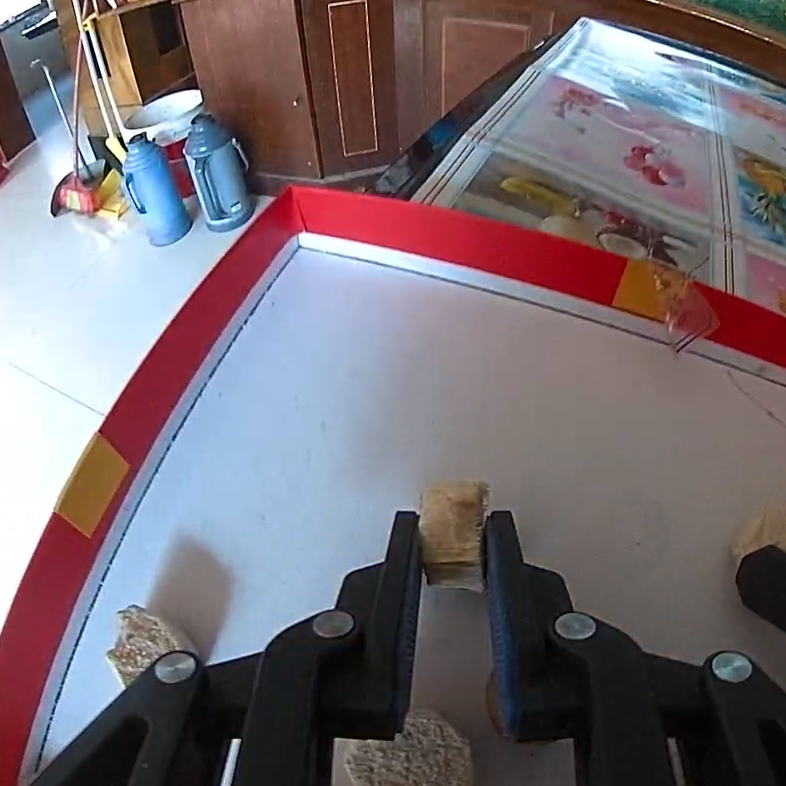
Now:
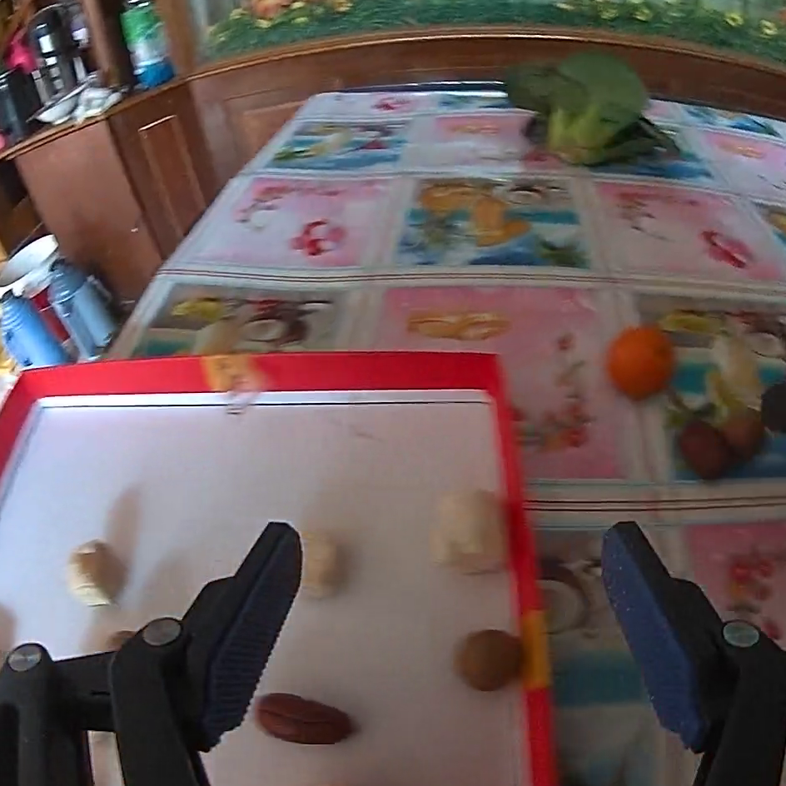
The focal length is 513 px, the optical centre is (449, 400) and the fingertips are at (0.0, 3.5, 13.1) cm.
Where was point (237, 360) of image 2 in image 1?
[678, 280]
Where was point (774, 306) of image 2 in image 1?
out of view
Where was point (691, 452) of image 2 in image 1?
out of view
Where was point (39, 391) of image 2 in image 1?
[308, 224]
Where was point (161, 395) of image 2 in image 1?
[530, 287]
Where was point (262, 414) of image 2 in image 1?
[672, 358]
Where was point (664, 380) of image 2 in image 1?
out of view
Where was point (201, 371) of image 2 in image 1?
[620, 278]
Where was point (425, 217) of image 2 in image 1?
[756, 190]
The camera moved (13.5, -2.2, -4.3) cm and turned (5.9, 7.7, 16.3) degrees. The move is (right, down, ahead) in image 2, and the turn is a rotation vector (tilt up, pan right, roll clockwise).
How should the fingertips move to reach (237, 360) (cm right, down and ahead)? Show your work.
Match in image 1: (678, 280)
Lens distortion: too large to triangulate
Depth by eye: about 21.1 cm
Right of the camera: about -9.3 cm
Down from the camera: about -1.8 cm
From the fingertips = (right, down, depth) - fingertips = (-9.3, -1.8, 21.1) - (0.0, 3.5, 13.1) = (-9.3, -5.3, 8.0) cm
Is that point where the fingertips would close? no
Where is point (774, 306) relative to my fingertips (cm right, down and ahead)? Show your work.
Match in image 1: out of view, so can't triangulate
Depth by eye: about 27.2 cm
Right of the camera: about 20.5 cm
Down from the camera: about -5.9 cm
From the fingertips = (right, down, depth) - fingertips = (20.5, -5.9, 27.2) - (0.0, 3.5, 13.1) = (20.5, -9.4, 14.1) cm
Is that point where the fingertips would close? no
